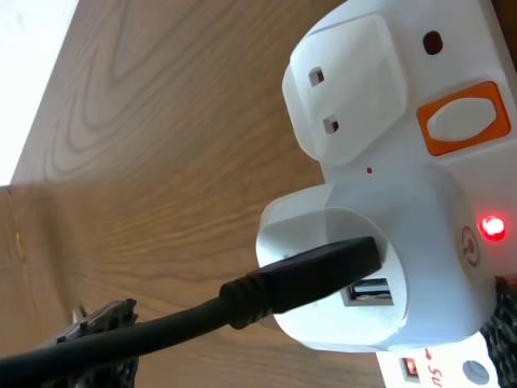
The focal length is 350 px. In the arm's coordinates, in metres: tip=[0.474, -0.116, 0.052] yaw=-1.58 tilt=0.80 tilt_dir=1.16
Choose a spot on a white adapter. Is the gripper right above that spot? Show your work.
White adapter: pixel (407, 209)
Spot straight below the gripper: (312, 311)
Gap right in the picture ≈ 0.027 m
Gap up in the picture ≈ 0.033 m
Picture right, in the arm's axes = (cos(yaw), sin(yaw)) = (cos(-1.58), sin(-1.58)) = (-0.009, -1.000)
Picture up, in the arm's axes = (-sin(yaw), cos(yaw)) = (1.000, -0.009)
Move = gap right * picture right + gap up * picture up = 0.027 * (-0.009, -1.000) + 0.033 * (1.000, -0.009) = (0.033, -0.027) m
Goal = tip + move = (0.474, -0.116) + (0.033, -0.027) = (0.507, -0.143) m
Distance to move = sqrt(0.033^2 + (-0.027)^2) = 0.043 m
Lined up (within 0.02 m)? 0.043 >= 0.02, so no
